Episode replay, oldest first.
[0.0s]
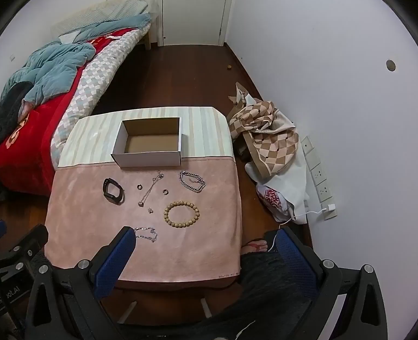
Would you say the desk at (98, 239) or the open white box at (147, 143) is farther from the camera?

the open white box

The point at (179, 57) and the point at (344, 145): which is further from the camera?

the point at (179, 57)

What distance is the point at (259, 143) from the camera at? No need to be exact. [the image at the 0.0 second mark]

around 84 centimetres

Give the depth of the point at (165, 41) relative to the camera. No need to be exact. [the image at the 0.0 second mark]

around 177 centimetres

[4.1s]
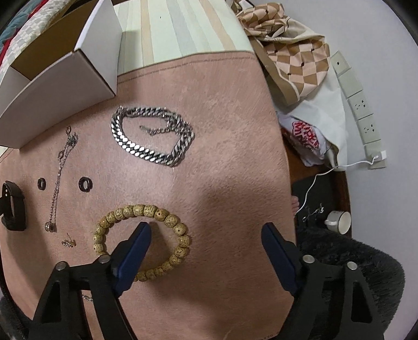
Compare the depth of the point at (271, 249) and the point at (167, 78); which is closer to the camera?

the point at (271, 249)

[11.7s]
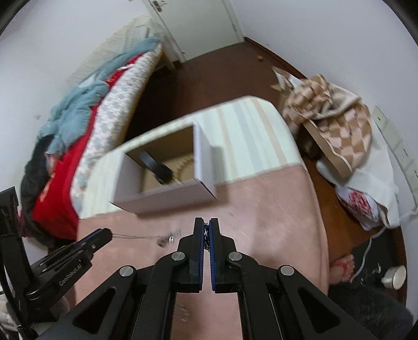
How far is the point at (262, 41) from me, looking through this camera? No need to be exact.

around 129 centimetres

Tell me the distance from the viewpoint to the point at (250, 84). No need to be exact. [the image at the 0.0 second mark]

around 140 centimetres

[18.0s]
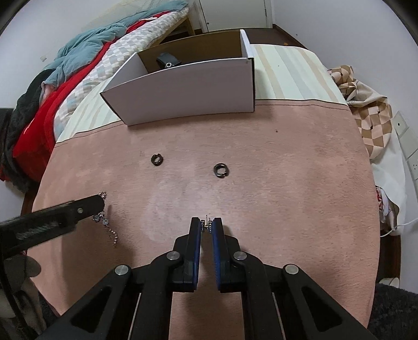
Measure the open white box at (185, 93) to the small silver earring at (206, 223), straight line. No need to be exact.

around 13 centimetres

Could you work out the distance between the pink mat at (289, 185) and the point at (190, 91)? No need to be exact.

around 13 centimetres

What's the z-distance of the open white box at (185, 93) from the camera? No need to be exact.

around 16 centimetres

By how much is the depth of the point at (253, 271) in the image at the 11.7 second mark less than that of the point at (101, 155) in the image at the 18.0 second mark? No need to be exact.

14 centimetres

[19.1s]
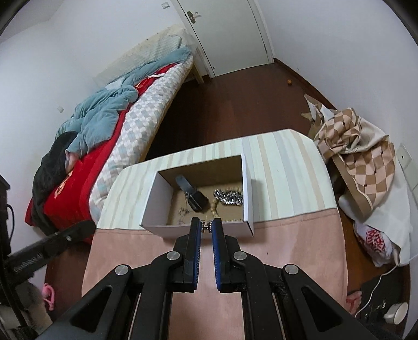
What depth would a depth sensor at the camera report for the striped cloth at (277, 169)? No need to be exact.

around 31 centimetres

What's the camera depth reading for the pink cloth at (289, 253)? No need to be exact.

around 21 centimetres

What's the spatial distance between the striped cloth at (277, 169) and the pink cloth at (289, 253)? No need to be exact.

around 16 centimetres

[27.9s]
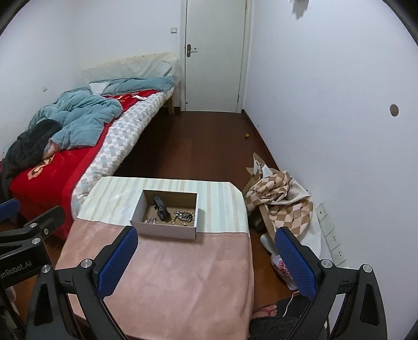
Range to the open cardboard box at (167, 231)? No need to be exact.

around 42 centimetres

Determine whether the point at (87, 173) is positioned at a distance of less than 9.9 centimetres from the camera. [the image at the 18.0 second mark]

no

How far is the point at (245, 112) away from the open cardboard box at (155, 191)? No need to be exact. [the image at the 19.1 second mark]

around 114 centimetres

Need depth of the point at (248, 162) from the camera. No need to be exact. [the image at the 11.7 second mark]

around 28 centimetres

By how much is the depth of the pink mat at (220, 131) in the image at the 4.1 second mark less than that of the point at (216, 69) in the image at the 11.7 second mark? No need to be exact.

134 centimetres

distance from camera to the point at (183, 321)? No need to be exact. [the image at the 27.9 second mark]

around 26 centimetres

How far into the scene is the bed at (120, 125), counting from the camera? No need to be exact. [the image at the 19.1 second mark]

around 71 centimetres

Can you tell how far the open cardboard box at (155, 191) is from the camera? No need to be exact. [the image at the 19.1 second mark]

around 31 centimetres

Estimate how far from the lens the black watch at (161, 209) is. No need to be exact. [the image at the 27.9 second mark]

around 46 centimetres

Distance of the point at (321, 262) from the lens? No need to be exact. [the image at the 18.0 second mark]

around 10 centimetres

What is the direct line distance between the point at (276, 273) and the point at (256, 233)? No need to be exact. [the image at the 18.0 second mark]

around 6 centimetres

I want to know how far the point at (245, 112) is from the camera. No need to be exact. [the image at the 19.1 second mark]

around 125 centimetres

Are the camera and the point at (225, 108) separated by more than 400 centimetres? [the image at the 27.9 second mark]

no

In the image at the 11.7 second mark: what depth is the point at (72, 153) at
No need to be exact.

around 54 centimetres

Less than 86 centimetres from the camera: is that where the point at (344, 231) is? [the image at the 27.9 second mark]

yes

